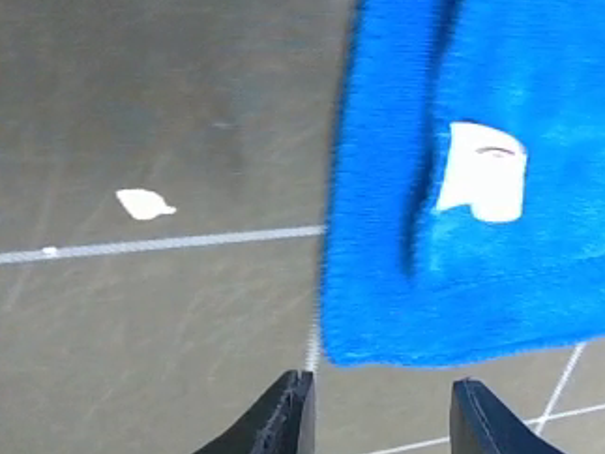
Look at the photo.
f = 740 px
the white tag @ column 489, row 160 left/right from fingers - right 0.027 m
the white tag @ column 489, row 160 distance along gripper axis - 0.061 m
